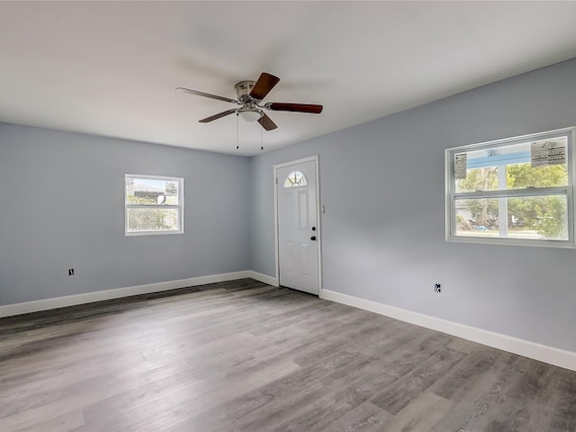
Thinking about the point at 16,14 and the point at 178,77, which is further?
the point at 178,77

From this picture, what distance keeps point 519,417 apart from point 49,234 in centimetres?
533

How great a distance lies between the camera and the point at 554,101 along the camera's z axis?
257cm

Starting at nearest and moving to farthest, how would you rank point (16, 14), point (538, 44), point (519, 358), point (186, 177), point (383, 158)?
point (16, 14) → point (538, 44) → point (519, 358) → point (383, 158) → point (186, 177)

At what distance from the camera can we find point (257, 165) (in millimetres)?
5872

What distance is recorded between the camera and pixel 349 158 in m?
4.21

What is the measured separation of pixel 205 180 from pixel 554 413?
520 centimetres

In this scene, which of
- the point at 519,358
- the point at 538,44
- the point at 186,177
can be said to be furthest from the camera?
the point at 186,177

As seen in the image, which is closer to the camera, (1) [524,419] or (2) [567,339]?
(1) [524,419]

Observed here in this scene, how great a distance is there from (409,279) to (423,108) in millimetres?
2022

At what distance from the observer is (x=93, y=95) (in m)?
2.88

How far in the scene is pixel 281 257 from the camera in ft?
17.5

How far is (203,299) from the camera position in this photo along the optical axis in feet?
14.4

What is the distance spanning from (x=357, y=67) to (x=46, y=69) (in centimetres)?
265

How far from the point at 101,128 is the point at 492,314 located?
5212 mm

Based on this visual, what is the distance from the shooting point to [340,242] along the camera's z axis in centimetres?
432

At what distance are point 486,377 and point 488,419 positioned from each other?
1.84ft

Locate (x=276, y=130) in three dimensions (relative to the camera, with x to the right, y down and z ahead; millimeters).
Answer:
(-178, -1249, 4191)

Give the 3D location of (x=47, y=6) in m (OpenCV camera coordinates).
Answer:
(-1.44, -1.25, 1.66)

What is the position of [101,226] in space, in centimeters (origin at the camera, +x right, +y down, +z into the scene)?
(-288, 16, 433)

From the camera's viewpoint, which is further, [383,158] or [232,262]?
[232,262]

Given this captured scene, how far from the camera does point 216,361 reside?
8.34ft

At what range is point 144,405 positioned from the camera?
1928 millimetres
